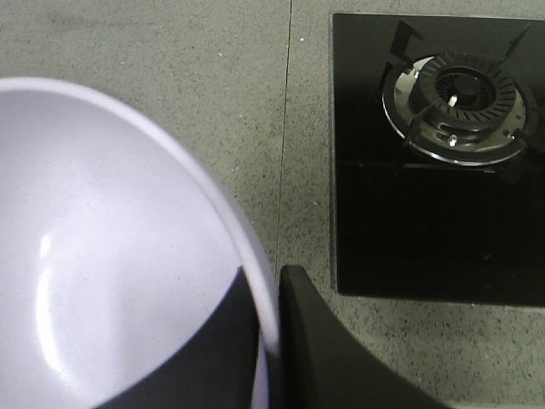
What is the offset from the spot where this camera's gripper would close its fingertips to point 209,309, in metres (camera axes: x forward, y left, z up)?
(0.035, 0.023, -0.014)

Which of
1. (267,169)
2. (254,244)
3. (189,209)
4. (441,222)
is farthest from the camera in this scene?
(267,169)

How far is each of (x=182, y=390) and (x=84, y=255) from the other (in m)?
0.122

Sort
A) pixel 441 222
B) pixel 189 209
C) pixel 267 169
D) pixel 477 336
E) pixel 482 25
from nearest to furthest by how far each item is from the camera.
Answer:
pixel 189 209, pixel 477 336, pixel 441 222, pixel 267 169, pixel 482 25

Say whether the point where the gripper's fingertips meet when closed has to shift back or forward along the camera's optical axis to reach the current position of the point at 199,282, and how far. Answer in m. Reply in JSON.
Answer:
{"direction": "forward", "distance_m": 0.037}

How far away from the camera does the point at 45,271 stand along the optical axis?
166 millimetres

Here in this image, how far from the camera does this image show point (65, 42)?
2.027ft

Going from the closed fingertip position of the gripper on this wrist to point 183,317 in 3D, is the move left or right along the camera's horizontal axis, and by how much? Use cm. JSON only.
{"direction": "left", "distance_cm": 3.3}

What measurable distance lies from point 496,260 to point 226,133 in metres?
0.334

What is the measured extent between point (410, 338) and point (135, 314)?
0.313 m

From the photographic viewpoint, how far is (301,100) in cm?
55.7

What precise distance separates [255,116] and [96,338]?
413mm

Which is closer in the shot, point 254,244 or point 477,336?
point 254,244

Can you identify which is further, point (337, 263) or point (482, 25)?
point (482, 25)

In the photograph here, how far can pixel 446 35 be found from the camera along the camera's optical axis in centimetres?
61.5

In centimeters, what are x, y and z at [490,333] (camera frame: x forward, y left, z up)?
(40.3, -20.7, -13.5)

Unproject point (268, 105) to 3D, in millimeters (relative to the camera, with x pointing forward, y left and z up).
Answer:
(553, 4, 112)

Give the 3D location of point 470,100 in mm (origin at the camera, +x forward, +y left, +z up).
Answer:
(524, -245, 111)

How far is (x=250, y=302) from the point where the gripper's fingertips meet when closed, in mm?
28

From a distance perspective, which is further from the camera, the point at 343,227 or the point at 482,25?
the point at 482,25

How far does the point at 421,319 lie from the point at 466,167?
19.9 centimetres

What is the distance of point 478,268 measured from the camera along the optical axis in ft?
1.426

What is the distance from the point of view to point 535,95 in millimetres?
563

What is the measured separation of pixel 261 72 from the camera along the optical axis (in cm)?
58.3

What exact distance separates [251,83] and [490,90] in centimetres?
30.4

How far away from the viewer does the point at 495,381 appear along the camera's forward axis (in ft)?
1.252

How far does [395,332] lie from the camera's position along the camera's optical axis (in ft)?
1.318
